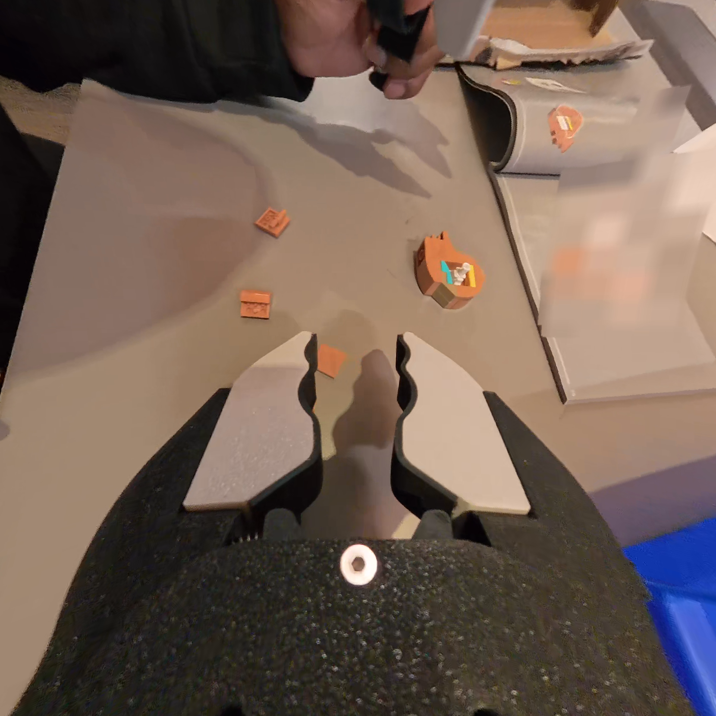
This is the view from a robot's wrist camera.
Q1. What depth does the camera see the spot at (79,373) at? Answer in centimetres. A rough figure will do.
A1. 15 cm

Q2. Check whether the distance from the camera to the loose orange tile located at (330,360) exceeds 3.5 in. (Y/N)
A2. Y

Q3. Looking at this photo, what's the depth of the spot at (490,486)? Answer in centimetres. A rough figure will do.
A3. 7 cm

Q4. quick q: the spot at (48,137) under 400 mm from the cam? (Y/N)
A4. N

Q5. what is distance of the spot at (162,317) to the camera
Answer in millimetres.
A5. 169 mm

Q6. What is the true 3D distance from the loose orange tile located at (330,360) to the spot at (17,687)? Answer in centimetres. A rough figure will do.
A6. 18 cm

